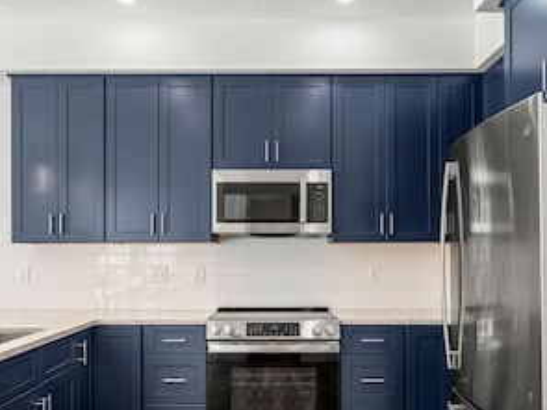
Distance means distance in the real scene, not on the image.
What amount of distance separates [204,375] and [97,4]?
2329 mm

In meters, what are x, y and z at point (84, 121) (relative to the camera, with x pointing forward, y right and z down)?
(4.03, -1.24, -0.53)

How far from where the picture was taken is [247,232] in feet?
12.9

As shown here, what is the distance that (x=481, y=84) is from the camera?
161 inches

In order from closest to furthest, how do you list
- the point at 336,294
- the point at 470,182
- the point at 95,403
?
the point at 470,182, the point at 95,403, the point at 336,294

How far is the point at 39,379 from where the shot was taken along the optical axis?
281 centimetres

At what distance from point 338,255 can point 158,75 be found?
5.61 ft

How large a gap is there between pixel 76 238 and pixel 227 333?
122 centimetres

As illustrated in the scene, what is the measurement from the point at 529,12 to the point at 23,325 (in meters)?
2.94

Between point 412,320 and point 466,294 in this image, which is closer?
point 466,294

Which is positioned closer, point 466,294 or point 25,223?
point 466,294

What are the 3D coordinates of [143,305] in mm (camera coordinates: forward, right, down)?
(4227, -915, 709)

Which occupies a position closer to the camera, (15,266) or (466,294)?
(466,294)

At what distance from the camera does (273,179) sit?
13.0 feet

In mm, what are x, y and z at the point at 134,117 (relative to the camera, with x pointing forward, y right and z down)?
(4035, -912, -559)

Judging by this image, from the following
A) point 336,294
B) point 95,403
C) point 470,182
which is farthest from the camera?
point 336,294

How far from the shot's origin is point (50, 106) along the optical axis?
403 cm

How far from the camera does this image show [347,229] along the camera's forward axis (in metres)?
4.00

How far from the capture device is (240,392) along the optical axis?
354 cm

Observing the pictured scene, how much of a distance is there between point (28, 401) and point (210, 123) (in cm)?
208

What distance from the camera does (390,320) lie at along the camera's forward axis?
3711mm

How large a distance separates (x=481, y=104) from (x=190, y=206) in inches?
79.3

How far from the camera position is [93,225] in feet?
13.1
